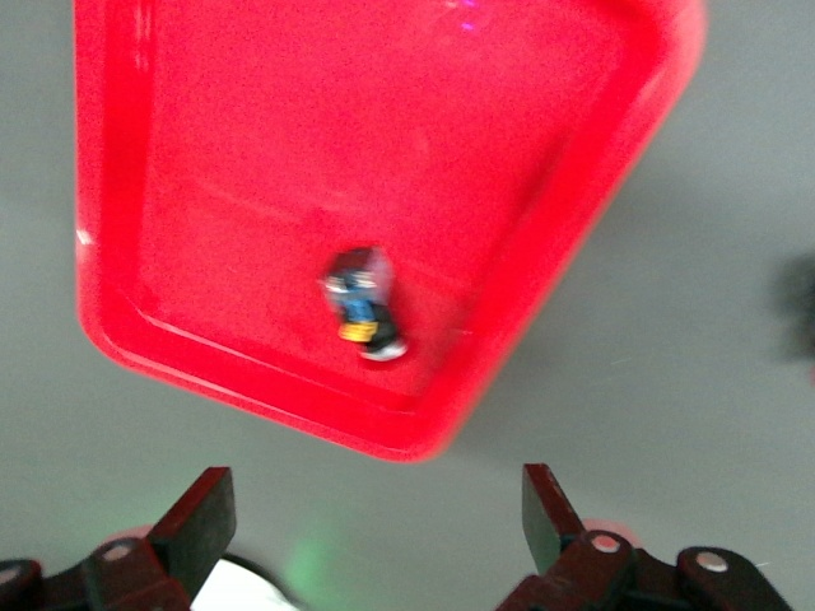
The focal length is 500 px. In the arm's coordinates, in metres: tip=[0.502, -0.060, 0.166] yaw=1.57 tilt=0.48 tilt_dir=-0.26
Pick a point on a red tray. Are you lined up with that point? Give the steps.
Red tray: at (261, 139)
Where the gripper would land: (429, 266)
Gap right in the image: about -0.095 m
Gap up in the image: about 0.077 m
Image right, in the arm's axes = (cos(yaw), sin(yaw)) = (cos(1.57), sin(1.57)) = (0.001, 1.000)
Image up, in the arm's axes = (-sin(yaw), cos(yaw)) = (-1.000, 0.001)
Move = gap right * image right + gap up * image up = -0.095 * (0.001, 1.000) + 0.077 * (-1.000, 0.001) = (-0.077, -0.095) m
Goal = tip + move = (0.502, -0.060) + (-0.077, -0.095) = (0.425, -0.155) m
Distance to move = sqrt((-0.077)^2 + (-0.095)^2) = 0.122 m
Lined up (within 0.02 m)? 0.122 >= 0.02, so no
